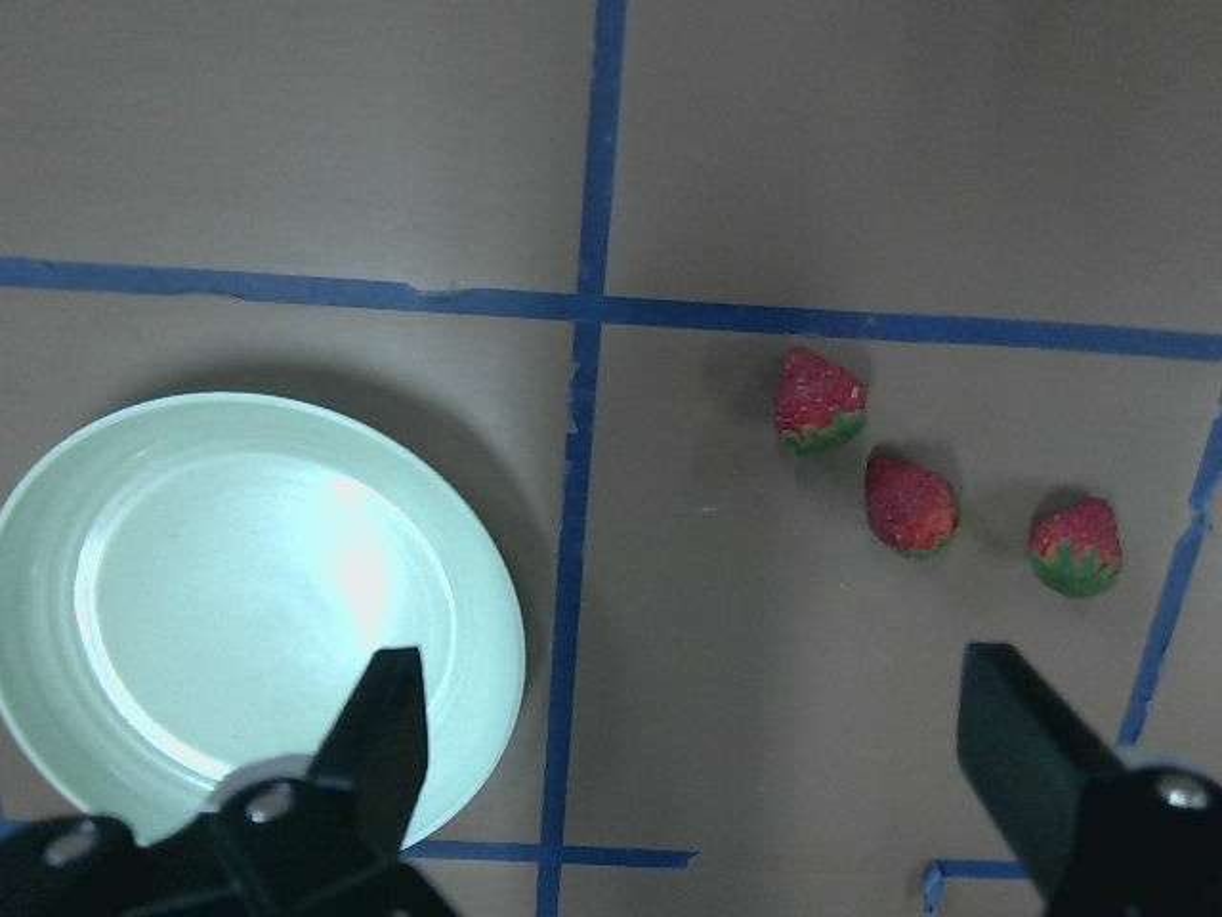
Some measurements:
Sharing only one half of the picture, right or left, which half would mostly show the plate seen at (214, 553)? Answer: Left.
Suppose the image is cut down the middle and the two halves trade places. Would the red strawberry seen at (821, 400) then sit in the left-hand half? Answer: Yes.
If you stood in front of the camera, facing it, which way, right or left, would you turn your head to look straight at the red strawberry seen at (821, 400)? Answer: Left.
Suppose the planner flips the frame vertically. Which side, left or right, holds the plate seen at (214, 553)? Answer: Left.
